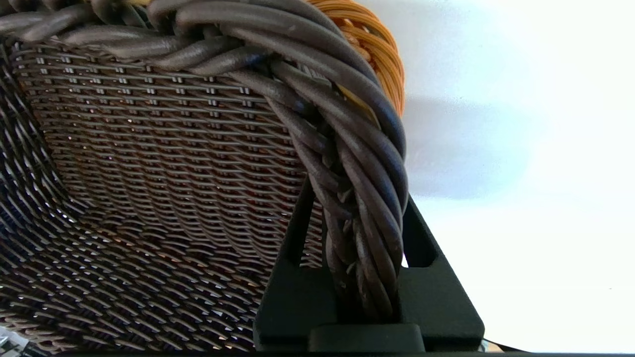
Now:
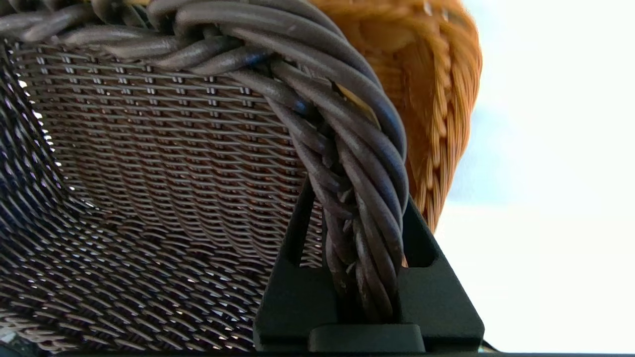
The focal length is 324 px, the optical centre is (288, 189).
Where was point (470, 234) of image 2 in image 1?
[452, 227]
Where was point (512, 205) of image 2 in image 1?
[490, 195]
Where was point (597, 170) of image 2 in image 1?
[567, 156]
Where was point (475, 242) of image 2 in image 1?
[458, 234]
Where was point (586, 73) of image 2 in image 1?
[545, 63]
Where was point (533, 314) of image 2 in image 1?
[521, 300]
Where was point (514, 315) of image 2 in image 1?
[503, 302]
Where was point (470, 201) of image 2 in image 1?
[448, 195]
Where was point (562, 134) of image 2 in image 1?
[531, 124]
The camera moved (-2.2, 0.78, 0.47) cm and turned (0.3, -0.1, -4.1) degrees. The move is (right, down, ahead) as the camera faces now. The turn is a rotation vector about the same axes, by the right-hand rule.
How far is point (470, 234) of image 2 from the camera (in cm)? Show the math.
Match in image 1: (452, 227)
Lens distortion: too large to triangulate
Estimated depth: about 35.9 cm
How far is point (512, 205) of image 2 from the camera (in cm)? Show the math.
Match in image 1: (490, 195)
Lens distortion: too large to triangulate
Estimated depth: about 32.9 cm
